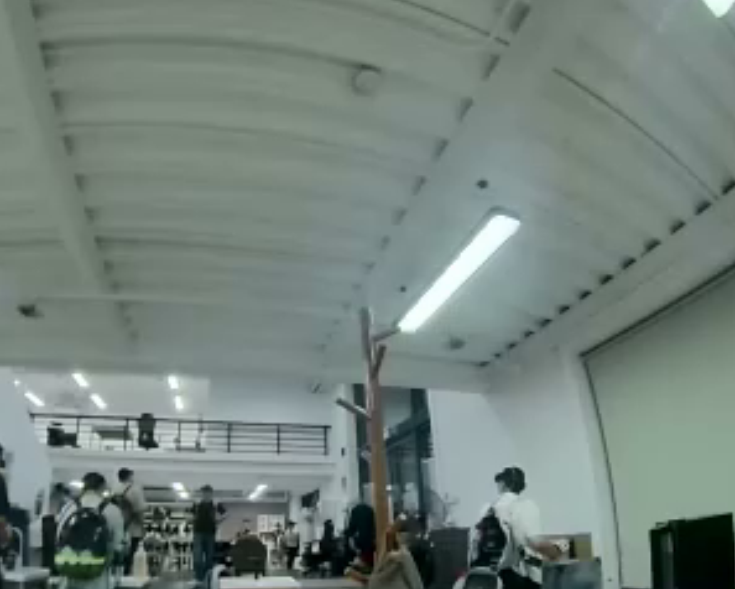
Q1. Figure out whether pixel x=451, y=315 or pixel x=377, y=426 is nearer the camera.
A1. pixel x=377, y=426

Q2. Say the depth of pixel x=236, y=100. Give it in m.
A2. 1.89

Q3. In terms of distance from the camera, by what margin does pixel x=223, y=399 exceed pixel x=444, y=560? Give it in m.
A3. 2.82

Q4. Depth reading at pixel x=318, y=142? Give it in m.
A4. 2.19

